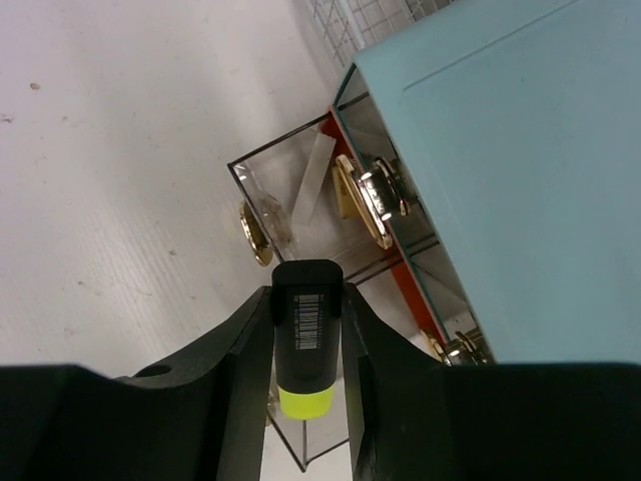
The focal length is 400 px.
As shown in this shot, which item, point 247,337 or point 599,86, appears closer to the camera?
point 247,337

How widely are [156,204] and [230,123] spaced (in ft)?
0.231

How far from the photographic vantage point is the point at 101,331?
26.3 centimetres

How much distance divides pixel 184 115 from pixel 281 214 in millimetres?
95

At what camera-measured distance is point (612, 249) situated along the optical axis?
125 millimetres

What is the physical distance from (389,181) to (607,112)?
69mm

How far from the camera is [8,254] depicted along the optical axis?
25.1cm

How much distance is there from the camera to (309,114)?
0.830ft

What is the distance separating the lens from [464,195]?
0.118m

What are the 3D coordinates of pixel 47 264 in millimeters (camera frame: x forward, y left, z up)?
(254, 178, -13)

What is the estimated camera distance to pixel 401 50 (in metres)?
0.110

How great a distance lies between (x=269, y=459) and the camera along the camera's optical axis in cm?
28.5

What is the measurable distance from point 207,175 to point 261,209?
0.214 feet

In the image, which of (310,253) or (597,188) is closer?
(597,188)

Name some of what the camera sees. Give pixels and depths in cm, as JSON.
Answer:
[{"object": "teal drawer box", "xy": [502, 149], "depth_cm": 11.7}]

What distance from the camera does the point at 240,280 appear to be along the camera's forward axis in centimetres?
26.5

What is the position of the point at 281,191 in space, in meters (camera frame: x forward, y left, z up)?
(0.259, 0.026, 0.034)

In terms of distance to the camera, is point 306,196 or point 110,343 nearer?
point 306,196
